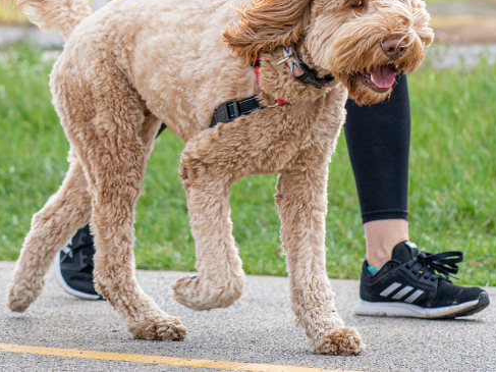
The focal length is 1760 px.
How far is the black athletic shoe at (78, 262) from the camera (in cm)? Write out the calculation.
Edge pixels: (87, 224), (99, 299)
True size across the view: about 30.4 cm
Size in pixels = sqrt((99 - 87)^2 + (299 - 224)^2) = 76 px
Distance = focal length * true size / size in pixels = 1760 * 30.4 / 76 = 704.0 cm
